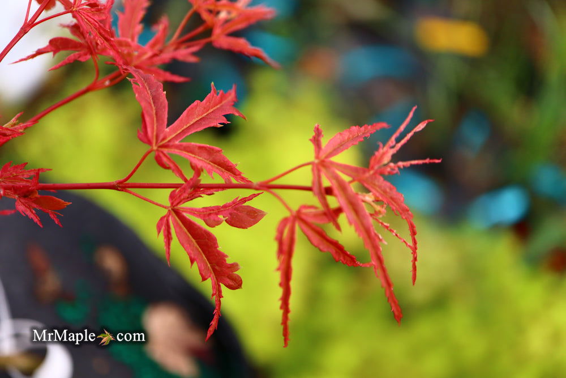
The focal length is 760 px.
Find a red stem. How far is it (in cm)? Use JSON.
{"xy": [165, 186], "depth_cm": 25.4}
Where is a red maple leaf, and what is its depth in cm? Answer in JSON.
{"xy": [205, 238], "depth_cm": 25.7}
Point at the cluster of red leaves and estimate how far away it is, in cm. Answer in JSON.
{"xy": [350, 207], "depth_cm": 24.1}
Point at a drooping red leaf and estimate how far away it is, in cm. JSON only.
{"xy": [363, 232], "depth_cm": 23.9}
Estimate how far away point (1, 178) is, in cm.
26.3
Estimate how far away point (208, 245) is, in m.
0.26
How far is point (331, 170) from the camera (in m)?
0.25
